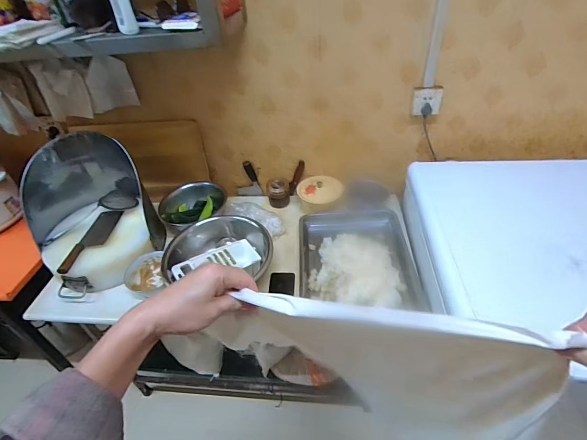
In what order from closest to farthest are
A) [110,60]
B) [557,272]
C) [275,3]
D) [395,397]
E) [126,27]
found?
[126,27] < [557,272] < [275,3] < [110,60] < [395,397]

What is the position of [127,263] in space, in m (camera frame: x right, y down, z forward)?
(-0.564, 0.147, 1.105)

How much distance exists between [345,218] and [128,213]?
80.0 cm

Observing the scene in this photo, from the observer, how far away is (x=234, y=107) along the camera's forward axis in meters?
1.15

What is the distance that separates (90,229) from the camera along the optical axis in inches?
44.45

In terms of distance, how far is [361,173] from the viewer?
123.7cm

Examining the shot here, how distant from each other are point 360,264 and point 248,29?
782 mm

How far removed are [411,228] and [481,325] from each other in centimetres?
80.9

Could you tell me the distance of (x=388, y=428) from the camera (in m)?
1.33

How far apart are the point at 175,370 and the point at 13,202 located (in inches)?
36.83

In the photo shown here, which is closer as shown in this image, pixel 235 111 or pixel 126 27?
pixel 126 27

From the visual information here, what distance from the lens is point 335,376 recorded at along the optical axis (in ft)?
4.43

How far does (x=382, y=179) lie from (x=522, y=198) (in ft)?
1.42

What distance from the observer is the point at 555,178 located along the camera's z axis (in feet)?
3.73

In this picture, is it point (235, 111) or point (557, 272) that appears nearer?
point (557, 272)

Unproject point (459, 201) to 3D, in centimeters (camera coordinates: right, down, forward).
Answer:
(51.0, -6.0, 103.4)

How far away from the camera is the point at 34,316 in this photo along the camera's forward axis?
1056mm

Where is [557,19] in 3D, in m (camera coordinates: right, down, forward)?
(0.727, -0.557, 0.912)

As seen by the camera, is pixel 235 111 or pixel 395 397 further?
pixel 395 397

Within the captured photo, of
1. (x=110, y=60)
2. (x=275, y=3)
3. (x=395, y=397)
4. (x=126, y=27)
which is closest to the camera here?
(x=126, y=27)

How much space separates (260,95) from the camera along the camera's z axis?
1.10 meters

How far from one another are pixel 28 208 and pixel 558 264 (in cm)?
151.6

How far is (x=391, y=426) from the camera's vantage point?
4.351 ft
